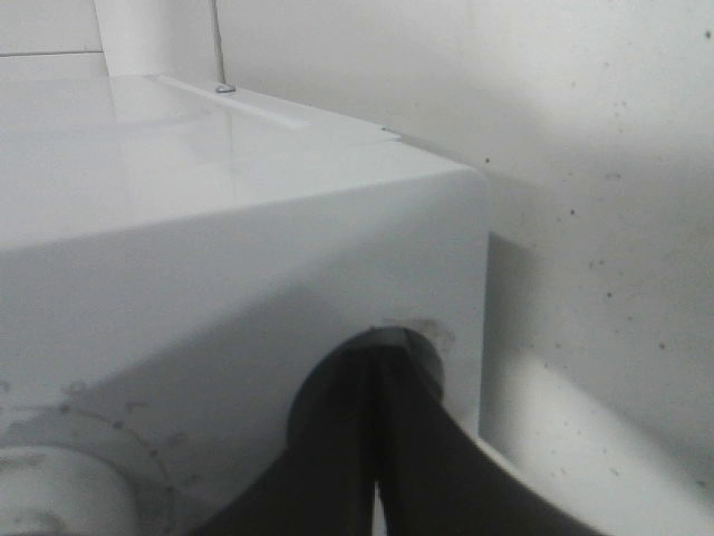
Please compare pixel (131, 194) and pixel (491, 84) and say which is nearer to the camera. Use a full sentence. Of pixel (491, 84) and pixel (131, 194), the one nearer the lens is pixel (131, 194).
Camera distance of pixel (310, 280), in cm? Use a full sentence. The distance from the camera to pixel (310, 280) is 9.4 centimetres.
Distance of pixel (310, 280) relative to pixel (77, 386), in cm? Use a full sentence. The distance from pixel (77, 386) to pixel (310, 280) is 3.8 centimetres.
please estimate depth for pixel (77, 386)
(Unit: cm) Use a full sentence. The distance between the lens and pixel (77, 386) is 8.1 centimetres.
